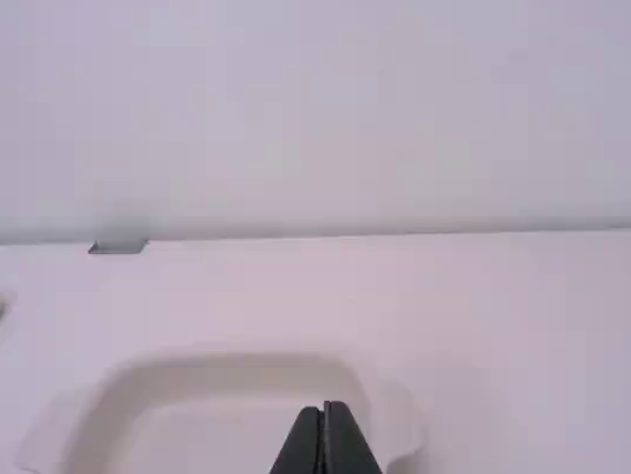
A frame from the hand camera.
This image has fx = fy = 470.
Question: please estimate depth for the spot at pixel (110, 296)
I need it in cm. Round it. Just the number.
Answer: 48

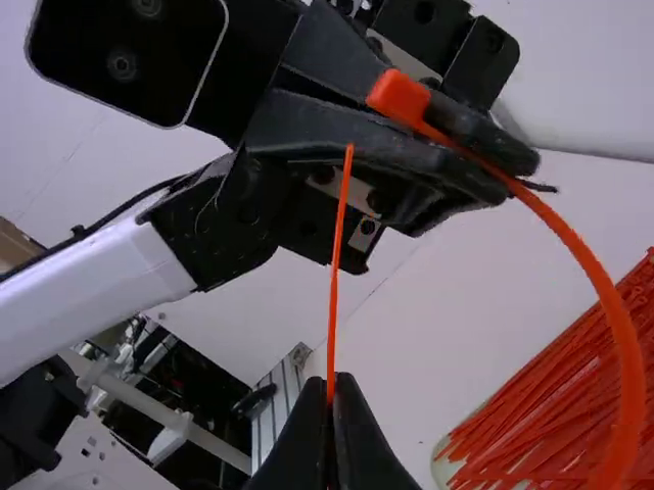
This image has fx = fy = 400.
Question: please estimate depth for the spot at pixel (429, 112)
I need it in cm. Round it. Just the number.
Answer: 6

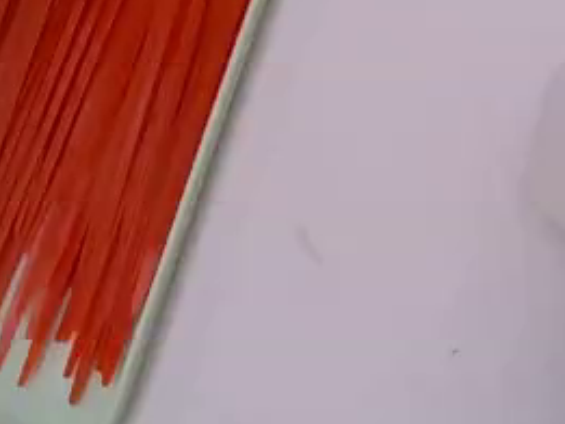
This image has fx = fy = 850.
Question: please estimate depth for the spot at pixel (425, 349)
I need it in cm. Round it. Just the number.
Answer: 32

